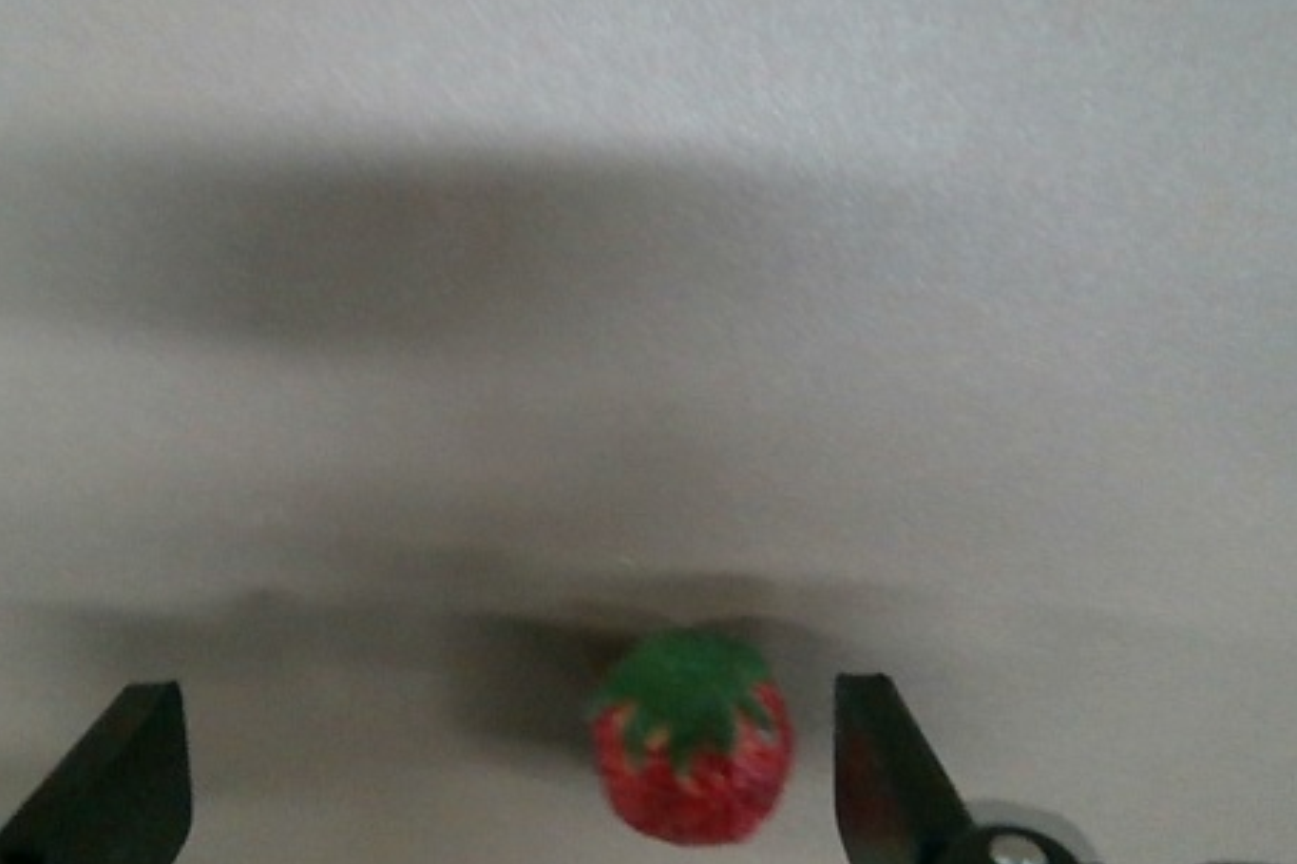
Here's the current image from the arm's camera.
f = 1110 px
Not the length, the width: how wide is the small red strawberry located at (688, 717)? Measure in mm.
I'd put it at 30 mm.
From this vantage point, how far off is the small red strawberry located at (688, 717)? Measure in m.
0.162 m, roughly.
